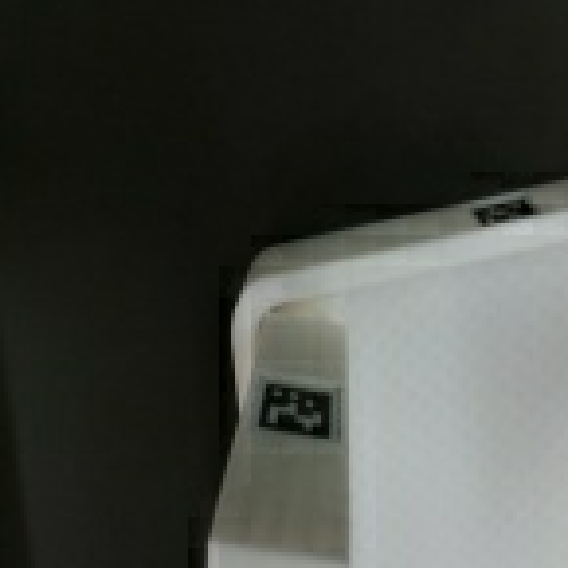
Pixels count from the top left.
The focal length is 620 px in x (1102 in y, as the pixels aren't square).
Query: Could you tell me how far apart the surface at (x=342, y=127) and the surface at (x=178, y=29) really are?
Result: 2.6 inches.
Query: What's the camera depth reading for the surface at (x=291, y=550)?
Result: 5.2 inches.
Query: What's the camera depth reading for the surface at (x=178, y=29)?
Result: 9.7 inches.
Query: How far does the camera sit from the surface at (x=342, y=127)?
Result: 9.7 inches.
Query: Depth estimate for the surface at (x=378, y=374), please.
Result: 10.1 inches.
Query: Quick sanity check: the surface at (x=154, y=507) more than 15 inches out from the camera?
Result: No.
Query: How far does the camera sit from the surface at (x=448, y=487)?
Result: 10.3 inches.
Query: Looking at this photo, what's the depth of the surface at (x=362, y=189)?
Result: 9.8 inches.
